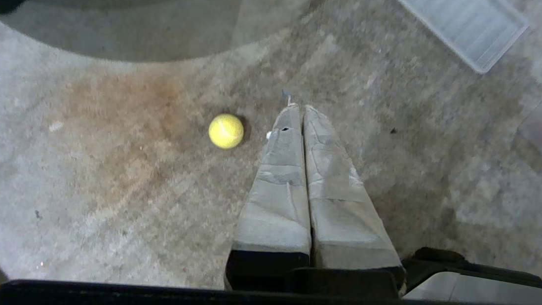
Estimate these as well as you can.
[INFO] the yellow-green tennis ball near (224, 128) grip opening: 66 mm
